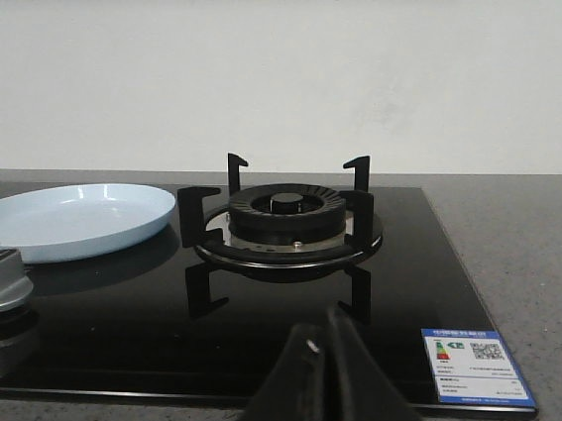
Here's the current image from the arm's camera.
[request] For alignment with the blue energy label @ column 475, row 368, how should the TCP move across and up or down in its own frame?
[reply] 0.083 m right, 0.093 m down
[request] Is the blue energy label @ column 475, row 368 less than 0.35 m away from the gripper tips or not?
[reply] yes
